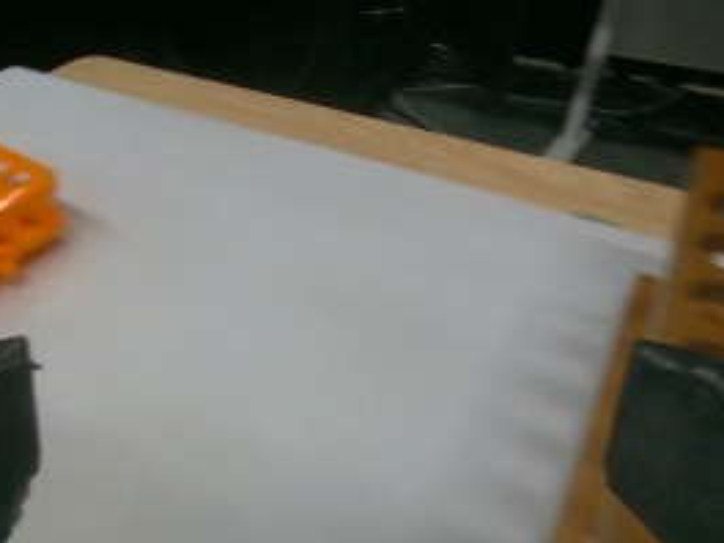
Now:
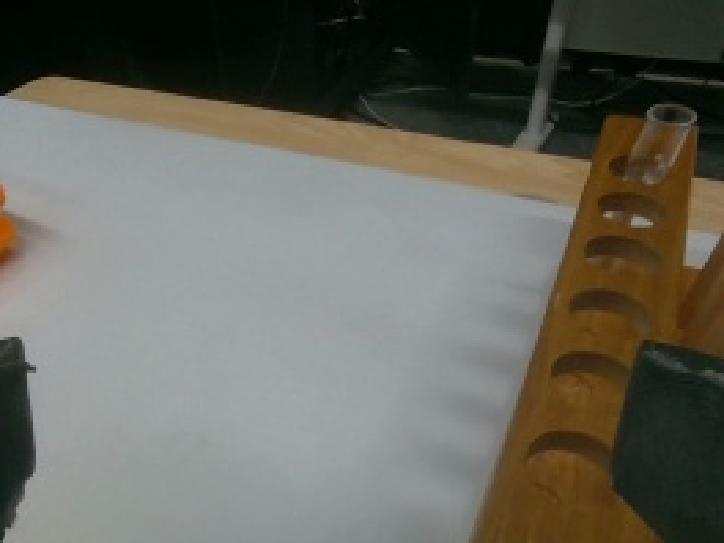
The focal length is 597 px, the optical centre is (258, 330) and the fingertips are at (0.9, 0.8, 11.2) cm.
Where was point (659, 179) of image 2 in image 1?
out of view
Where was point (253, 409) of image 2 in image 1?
[304, 425]
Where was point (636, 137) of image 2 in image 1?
out of view
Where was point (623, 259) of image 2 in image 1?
out of view
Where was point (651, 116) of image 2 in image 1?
out of view
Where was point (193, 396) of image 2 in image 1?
[241, 405]
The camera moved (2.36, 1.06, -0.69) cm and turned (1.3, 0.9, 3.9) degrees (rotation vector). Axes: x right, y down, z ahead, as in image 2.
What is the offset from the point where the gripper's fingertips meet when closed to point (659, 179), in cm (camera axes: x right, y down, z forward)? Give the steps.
Match in image 1: out of view, so can't triangulate
Estimated depth ≈ 22.1 cm
Right of the camera ≈ 15.0 cm
Down from the camera ≈ -5.6 cm
From the fingertips = (right, down, depth) − fingertips = (15.0, -5.6, 22.1) − (0.9, 0.8, 11.2) = (14.1, -6.4, 10.9) cm
Would closing now pinch that exact spot? no
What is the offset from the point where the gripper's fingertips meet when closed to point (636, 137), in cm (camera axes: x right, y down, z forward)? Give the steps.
Match in image 1: out of view, so can't triangulate
Estimated depth ≈ 24.3 cm
Right of the camera ≈ 15.6 cm
Down from the camera ≈ -7.9 cm
From the fingertips = (right, down, depth) − fingertips = (15.6, -7.9, 24.3) − (0.9, 0.8, 11.2) = (14.7, -8.7, 13.1) cm
Would closing now pinch that exact spot? no
